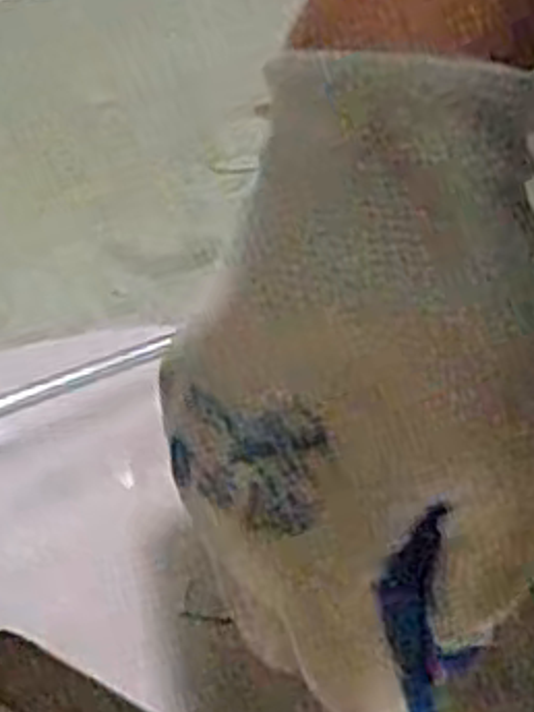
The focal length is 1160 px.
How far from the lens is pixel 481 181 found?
0.771ft

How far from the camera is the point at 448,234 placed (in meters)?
0.236

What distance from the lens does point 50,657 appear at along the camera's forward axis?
413mm

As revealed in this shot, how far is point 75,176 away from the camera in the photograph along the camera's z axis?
25.84 inches

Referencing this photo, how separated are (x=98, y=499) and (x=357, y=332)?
25.3 centimetres

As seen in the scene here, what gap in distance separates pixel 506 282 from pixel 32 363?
334 millimetres

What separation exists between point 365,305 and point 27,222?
1.373 ft

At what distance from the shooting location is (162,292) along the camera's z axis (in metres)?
0.569

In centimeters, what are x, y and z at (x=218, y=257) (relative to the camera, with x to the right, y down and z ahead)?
(-2.4, -4.8, 58.8)

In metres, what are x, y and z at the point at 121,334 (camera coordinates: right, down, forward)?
(-0.067, -0.009, 0.547)

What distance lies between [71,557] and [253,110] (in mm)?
335

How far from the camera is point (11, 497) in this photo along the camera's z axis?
46.4cm

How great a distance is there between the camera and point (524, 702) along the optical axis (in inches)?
15.17

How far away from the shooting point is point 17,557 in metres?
0.443

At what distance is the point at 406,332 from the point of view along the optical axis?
237 mm

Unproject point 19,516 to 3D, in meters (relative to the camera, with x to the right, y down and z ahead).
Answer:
(-0.097, 0.063, 0.457)
